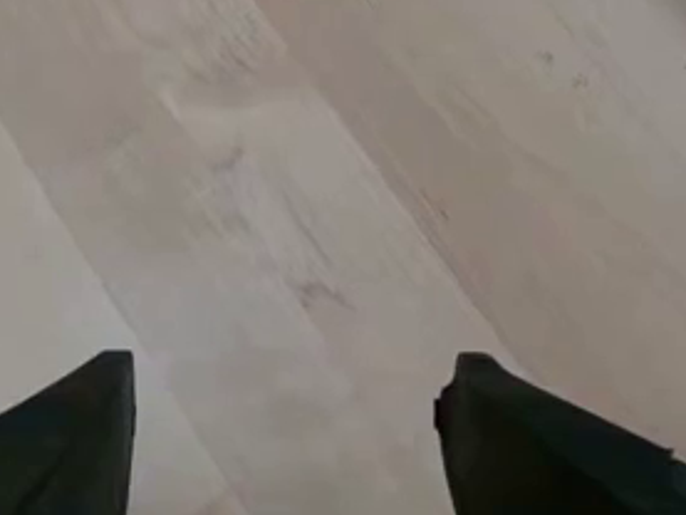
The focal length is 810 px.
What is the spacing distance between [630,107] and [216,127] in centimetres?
14.7

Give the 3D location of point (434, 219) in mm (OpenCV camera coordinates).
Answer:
(28, -12, 264)

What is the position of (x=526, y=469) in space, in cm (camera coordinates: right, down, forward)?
(1.8, 2.2, 8.6)

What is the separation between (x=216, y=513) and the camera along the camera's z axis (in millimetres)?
218

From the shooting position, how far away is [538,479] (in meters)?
0.084

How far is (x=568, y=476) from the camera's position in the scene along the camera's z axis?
0.079 meters

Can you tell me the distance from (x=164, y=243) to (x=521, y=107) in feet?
0.434

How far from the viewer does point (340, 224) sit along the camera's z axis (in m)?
0.254

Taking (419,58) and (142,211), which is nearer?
(142,211)

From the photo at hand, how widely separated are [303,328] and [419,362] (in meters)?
0.037

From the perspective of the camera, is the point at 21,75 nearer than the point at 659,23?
Yes

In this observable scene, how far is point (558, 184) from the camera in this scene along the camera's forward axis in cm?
28.1

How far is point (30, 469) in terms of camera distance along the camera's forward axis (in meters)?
0.066

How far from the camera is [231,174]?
0.817 ft

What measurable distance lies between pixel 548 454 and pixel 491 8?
0.242 meters

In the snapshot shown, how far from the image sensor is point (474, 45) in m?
0.289

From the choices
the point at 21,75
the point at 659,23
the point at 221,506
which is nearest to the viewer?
the point at 221,506

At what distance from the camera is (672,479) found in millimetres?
75

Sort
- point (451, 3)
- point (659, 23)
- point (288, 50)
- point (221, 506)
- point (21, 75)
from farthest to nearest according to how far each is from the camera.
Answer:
1. point (659, 23)
2. point (451, 3)
3. point (288, 50)
4. point (21, 75)
5. point (221, 506)

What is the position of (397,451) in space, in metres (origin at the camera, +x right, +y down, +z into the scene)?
(0.015, 0.056, 0.237)

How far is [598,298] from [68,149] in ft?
0.570

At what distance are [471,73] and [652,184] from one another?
0.072 m

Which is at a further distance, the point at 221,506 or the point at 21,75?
the point at 21,75
